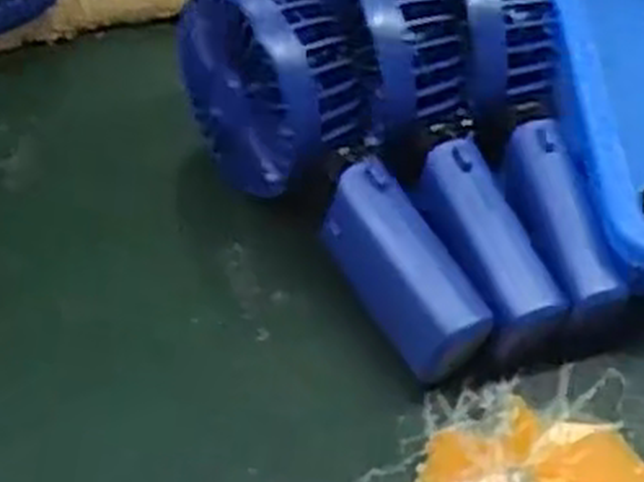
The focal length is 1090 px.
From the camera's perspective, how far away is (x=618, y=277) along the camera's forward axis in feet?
1.340

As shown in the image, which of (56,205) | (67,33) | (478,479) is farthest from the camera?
(67,33)

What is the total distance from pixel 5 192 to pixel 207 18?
12.1 centimetres

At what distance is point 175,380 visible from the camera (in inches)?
16.64

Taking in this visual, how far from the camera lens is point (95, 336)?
0.432 m

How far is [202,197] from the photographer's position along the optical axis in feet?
1.563

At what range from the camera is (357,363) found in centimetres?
42.7

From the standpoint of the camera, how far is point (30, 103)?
1.689 feet

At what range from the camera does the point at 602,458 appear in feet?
1.333

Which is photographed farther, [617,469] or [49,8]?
[49,8]

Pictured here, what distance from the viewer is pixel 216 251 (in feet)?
1.505

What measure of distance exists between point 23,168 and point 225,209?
9.5cm

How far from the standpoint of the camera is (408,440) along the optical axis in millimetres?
410

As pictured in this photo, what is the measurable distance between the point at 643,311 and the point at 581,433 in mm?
66

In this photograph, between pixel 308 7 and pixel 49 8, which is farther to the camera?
pixel 49 8

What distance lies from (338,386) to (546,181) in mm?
115

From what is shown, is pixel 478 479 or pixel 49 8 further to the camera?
pixel 49 8

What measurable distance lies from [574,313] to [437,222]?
0.063 metres

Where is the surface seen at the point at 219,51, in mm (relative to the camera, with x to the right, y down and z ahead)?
(-41, -76, 440)

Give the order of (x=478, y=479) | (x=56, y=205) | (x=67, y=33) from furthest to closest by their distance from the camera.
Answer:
(x=67, y=33)
(x=56, y=205)
(x=478, y=479)

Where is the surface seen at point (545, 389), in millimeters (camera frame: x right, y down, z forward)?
(89, 59, 426)

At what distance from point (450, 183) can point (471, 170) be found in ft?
0.034

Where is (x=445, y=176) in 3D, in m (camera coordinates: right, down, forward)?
(0.048, -0.025, 0.422)
